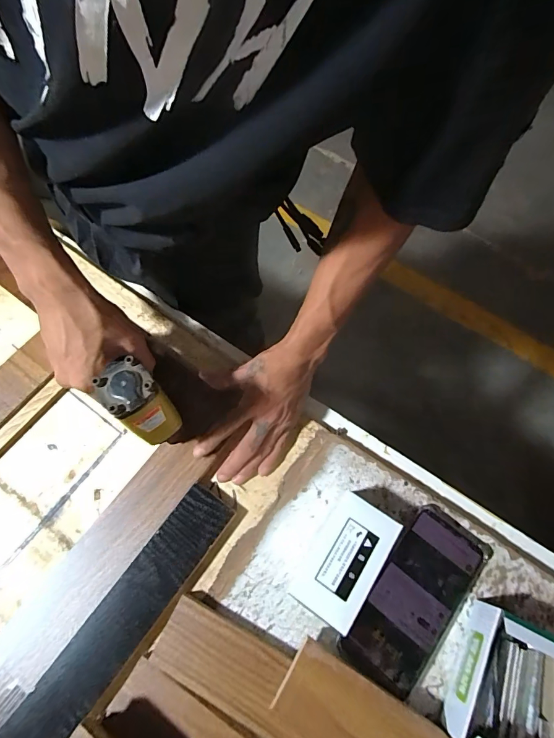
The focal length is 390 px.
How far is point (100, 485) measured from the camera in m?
0.44

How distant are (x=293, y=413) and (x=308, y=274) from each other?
1.15 metres

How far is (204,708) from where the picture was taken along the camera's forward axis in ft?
1.14

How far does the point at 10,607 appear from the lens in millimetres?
393

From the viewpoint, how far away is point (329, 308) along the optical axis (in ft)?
1.33

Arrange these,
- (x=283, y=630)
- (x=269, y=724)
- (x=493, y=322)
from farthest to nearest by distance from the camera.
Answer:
(x=493, y=322)
(x=283, y=630)
(x=269, y=724)

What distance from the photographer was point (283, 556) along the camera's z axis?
0.41 m

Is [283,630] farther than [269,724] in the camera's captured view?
Yes

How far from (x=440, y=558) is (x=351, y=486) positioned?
110 mm

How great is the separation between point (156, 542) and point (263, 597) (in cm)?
12.2

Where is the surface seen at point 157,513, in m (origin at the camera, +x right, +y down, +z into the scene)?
(-0.127, 0.154, 0.410)

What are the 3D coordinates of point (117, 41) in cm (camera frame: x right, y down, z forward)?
(-7.5, -15.5, 18.2)

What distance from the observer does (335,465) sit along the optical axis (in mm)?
442

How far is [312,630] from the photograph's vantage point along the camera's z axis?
1.248 ft

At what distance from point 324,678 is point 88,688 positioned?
0.22 m

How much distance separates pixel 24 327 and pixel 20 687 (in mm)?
400

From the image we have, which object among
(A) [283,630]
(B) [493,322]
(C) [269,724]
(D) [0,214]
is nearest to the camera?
(D) [0,214]

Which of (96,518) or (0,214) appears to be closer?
(0,214)

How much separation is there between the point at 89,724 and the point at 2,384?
0.36 metres

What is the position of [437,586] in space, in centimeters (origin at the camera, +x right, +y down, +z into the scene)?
(15.9, 21.6, 38.2)

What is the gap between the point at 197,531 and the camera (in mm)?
406

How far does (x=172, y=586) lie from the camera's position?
0.39 m

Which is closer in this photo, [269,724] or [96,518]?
[269,724]
